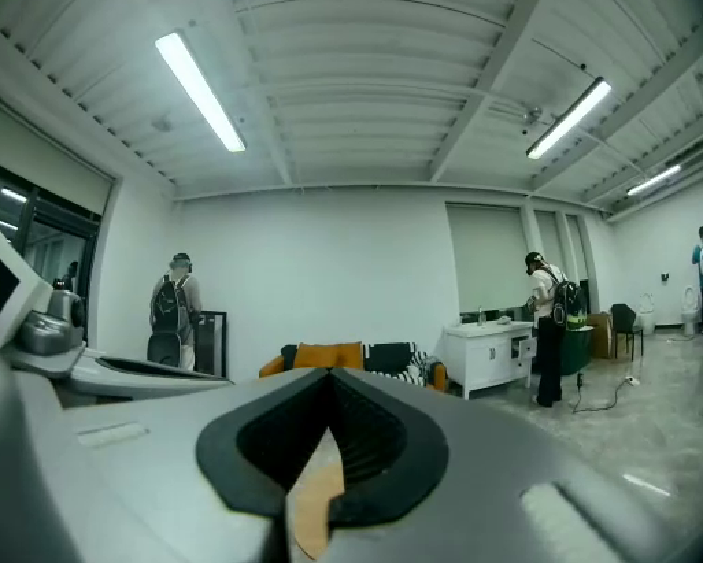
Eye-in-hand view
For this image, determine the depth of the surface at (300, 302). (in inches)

Maybe 95.6 inches.

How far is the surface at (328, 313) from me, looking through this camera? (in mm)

Looks like 2427 millimetres.

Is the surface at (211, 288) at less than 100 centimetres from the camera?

Nope.

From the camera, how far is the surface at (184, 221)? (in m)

Roughly 2.497 metres.

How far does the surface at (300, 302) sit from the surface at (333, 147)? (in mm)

It's about 1848 millimetres.

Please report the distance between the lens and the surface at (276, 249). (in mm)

It's about 2499 millimetres away.

